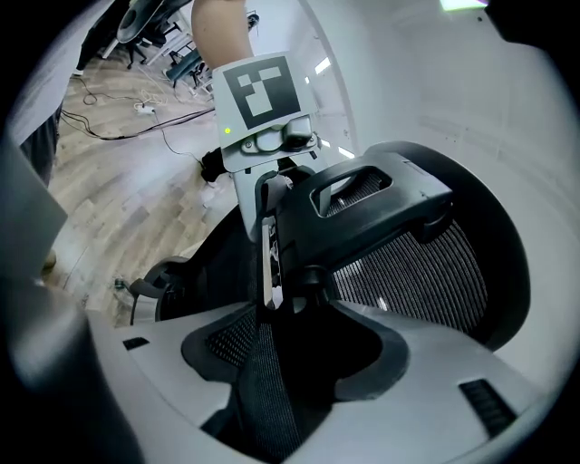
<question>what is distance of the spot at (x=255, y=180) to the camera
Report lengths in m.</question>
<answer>0.141 m</answer>
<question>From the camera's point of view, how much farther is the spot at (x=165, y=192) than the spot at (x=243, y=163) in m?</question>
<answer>1.051 m</answer>
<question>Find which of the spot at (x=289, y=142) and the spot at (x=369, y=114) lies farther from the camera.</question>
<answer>the spot at (x=369, y=114)</answer>
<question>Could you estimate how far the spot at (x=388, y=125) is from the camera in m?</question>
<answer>2.127 m</answer>
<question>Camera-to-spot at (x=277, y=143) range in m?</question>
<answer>0.120 m</answer>
